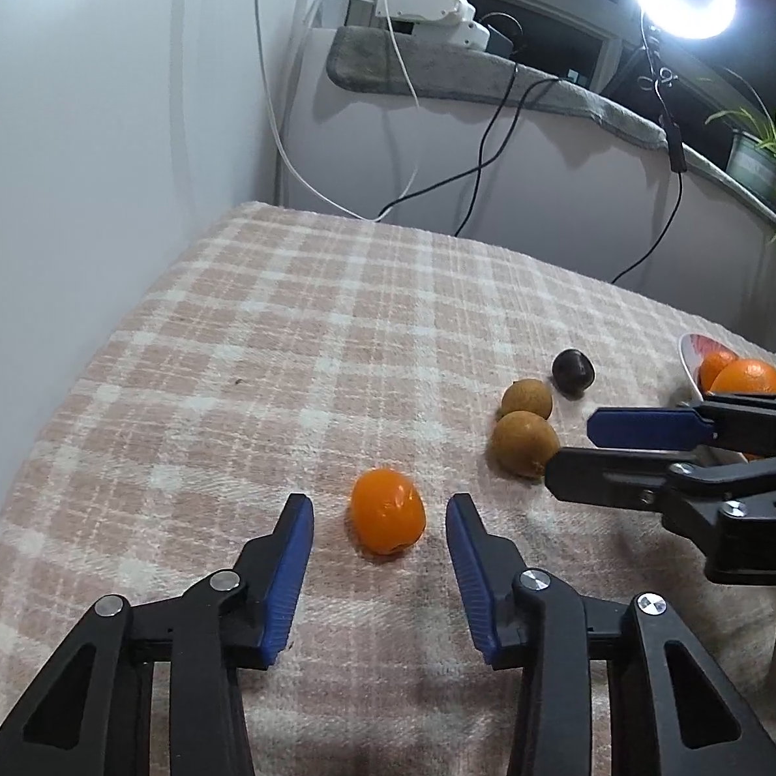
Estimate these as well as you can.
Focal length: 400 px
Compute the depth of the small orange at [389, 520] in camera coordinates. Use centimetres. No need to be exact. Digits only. 12
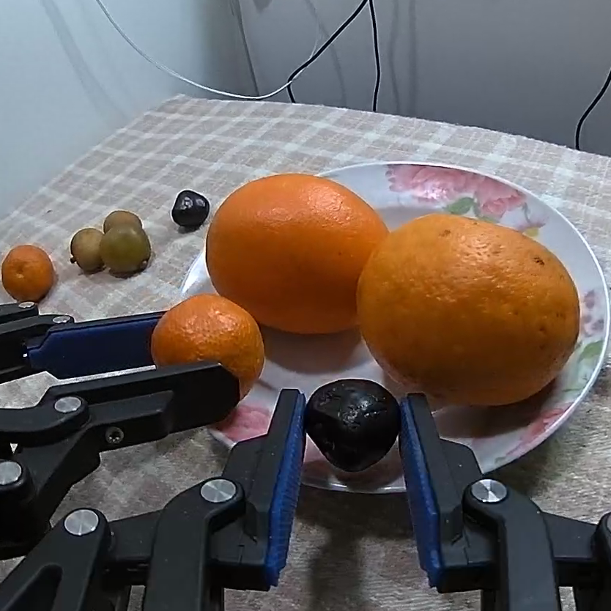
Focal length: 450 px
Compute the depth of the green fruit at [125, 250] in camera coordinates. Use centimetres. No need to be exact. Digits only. 25
